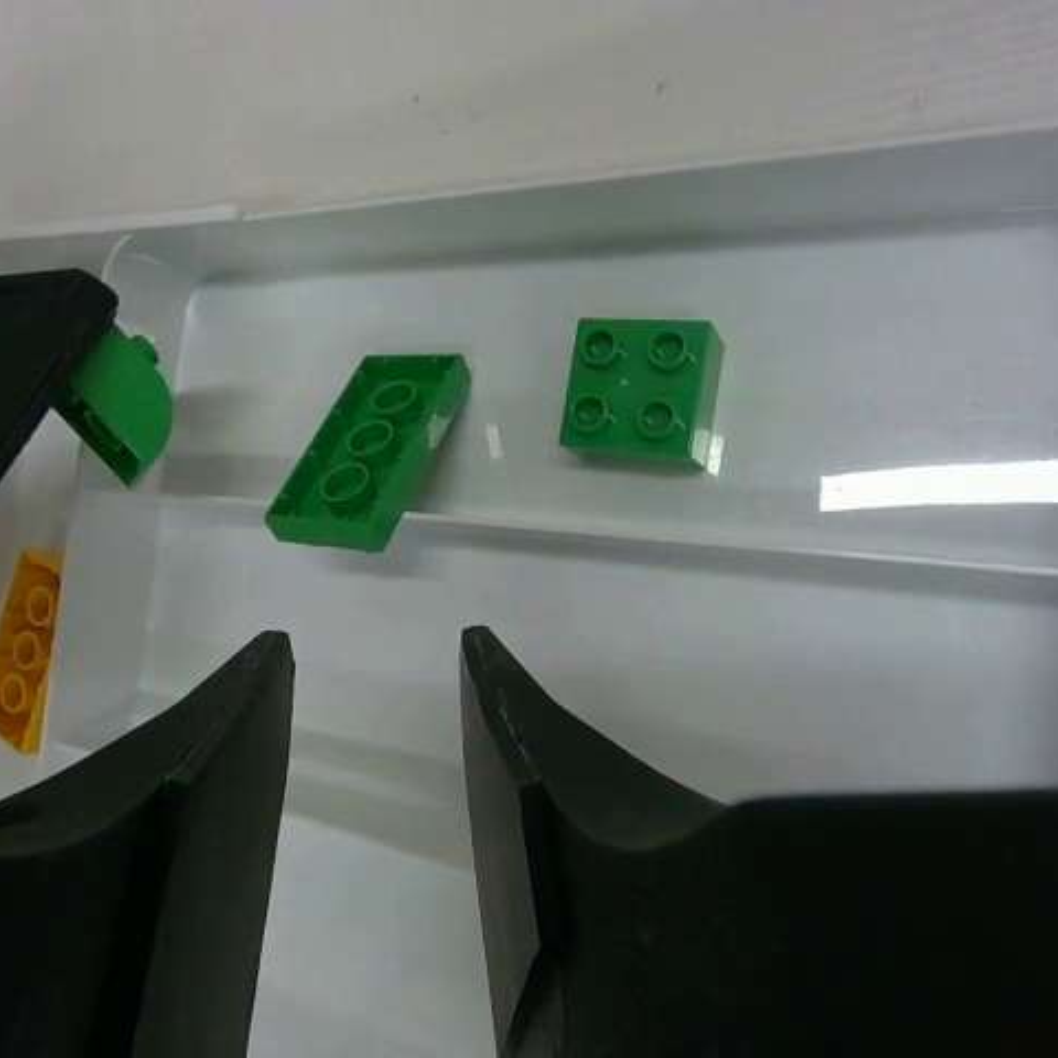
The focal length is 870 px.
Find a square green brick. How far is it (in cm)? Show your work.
Pixel: (644, 380)
Endpoints: (633, 459), (651, 321)
Apparent size = √((651 − 633)² + (459 − 321)²) = 139 px
Actual size ≈ 3.2 cm
Depth = focal length × actual size ÷ apparent size = 870 × 3.2 ÷ 139 = 20.0 cm
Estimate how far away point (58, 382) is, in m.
0.197
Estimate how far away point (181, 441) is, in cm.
29.4
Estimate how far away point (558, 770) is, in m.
0.086
